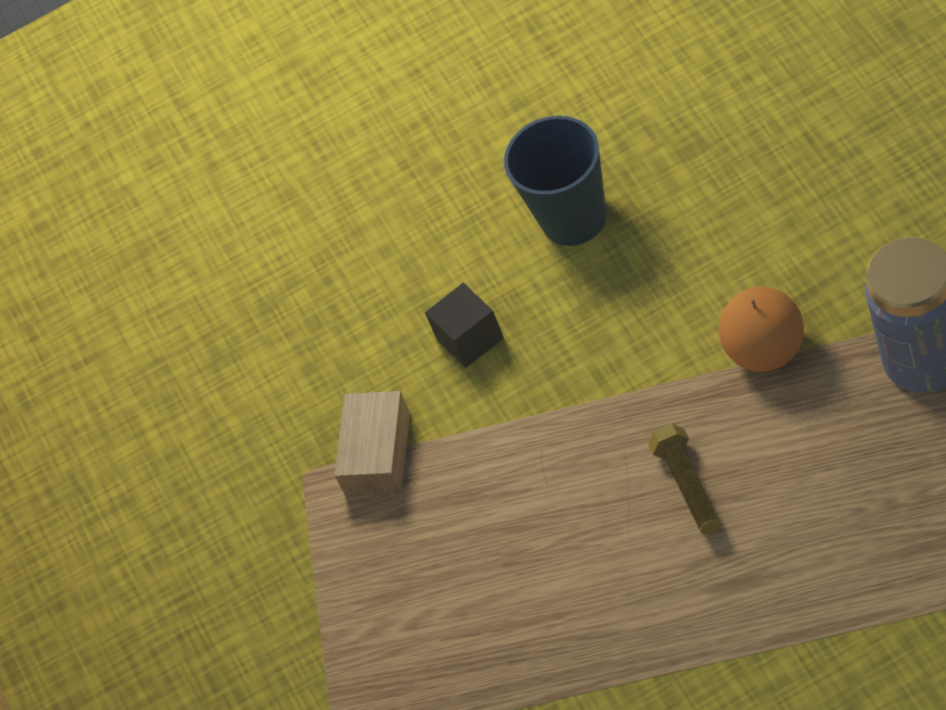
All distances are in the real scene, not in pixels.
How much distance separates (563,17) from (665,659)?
0.60 metres

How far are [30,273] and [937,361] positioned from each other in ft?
2.45

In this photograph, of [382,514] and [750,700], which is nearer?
[750,700]

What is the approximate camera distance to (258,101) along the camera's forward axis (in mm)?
2717

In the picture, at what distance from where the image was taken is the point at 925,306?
2326 mm

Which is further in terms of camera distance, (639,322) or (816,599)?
(639,322)

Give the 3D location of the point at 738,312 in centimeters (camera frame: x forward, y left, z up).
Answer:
(242.5, -19.2, 3.1)

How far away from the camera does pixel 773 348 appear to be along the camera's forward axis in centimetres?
241.8

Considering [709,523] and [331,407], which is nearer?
[709,523]

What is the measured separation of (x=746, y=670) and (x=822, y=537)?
0.378 feet

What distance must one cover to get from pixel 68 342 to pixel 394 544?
0.35 meters

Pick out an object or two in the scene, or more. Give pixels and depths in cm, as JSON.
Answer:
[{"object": "bolt", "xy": [685, 474], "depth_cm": 240.3}, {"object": "block", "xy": [372, 444], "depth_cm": 246.7}]

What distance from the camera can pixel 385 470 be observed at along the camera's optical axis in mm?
2452

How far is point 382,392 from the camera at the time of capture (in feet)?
8.17

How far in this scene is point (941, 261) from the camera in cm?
233.7

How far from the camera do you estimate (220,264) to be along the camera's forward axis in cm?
263.3

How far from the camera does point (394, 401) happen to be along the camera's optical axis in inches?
97.78

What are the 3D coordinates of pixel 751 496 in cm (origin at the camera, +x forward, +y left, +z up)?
(240.2, -20.0, -10.2)
